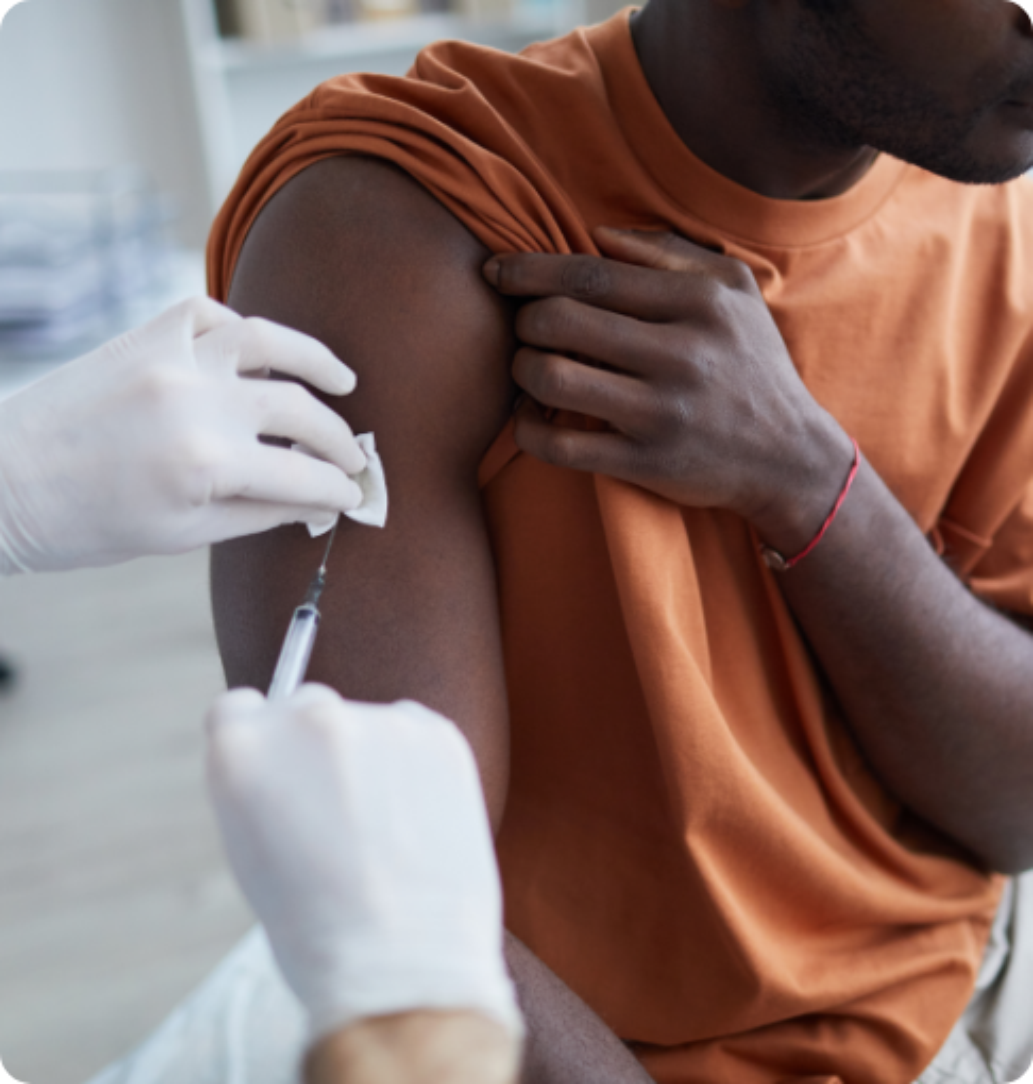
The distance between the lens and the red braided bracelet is 58.7 cm.
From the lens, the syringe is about 50.5 cm away.
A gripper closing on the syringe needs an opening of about 0.9 cm.
